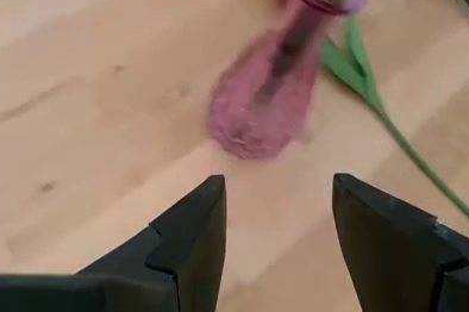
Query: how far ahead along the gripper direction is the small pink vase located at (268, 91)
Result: 12.3 cm.
